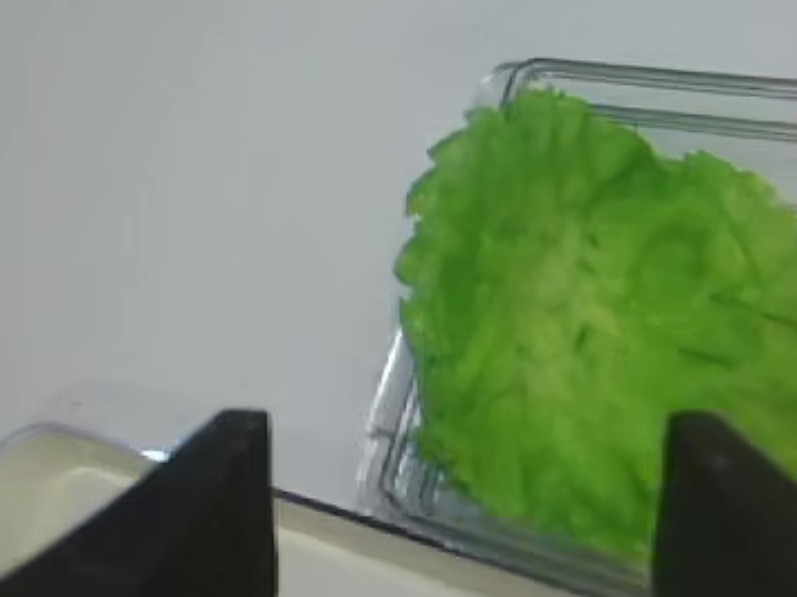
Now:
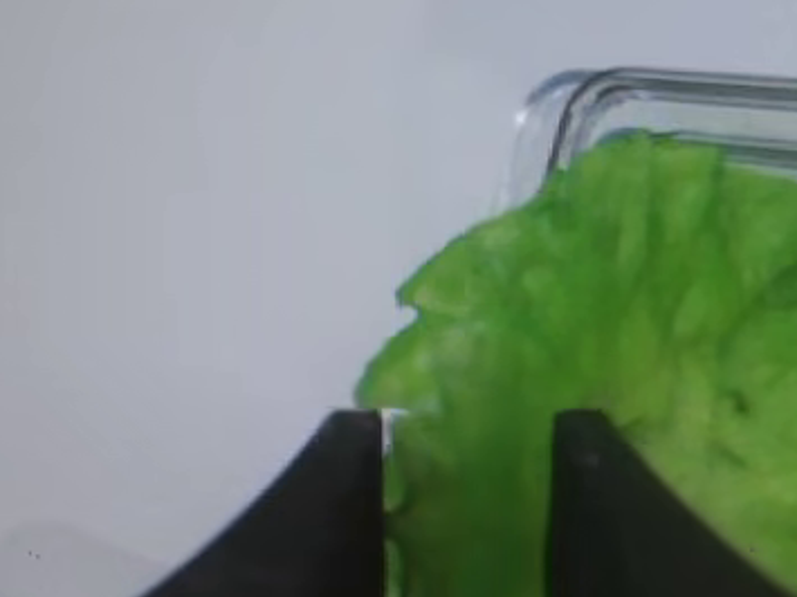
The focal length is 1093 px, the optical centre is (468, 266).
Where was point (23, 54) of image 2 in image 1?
[71, 57]
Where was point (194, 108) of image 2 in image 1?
[217, 100]
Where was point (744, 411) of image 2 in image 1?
[595, 245]
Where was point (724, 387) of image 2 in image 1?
[585, 233]
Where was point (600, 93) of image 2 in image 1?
[527, 72]
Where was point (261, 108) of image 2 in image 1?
[270, 101]
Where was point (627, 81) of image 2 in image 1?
[542, 68]
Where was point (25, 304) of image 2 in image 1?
[71, 233]
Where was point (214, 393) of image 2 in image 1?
[230, 289]
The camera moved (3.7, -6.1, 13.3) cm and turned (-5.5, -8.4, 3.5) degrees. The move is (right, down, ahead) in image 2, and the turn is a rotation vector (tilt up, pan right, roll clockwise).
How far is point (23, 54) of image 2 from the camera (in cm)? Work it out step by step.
In image 1: (71, 57)
Lens distortion: small
With the camera's turn undone = (71, 57) rotated by (5.5, 8.4, -3.5) degrees = (223, -23)
Disparity in x = 223 − 23 = 200 px
Pixels from centre = 223 − 468 = -245 px
Depth = (focal length × move right − pixels from centre × move ahead) / disparity = (1093 × 3.7 − (-245) × 13.3) / 200 = (4044.1 − (-3258.5)) / 200 = 7302.6 / 200 = 36.5 cm
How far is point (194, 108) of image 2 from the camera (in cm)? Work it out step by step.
In image 1: (217, 100)
Lens distortion: small
With the camera's turn undone = (217, 100) rotated by (5.5, 8.4, -3.5) degrees = (366, 7)
Disparity in x = 366 − 194 = 172 px
Pixels from centre = 366 − 468 = -102 px
Depth = (focal length × move right − pixels from centre × move ahead) / disparity = (1093 × 3.7 − (-102) × 13.3) / 172 = (4044.1 − (-1356.6)) / 172 = 5400.7 / 172 = 31.4 cm
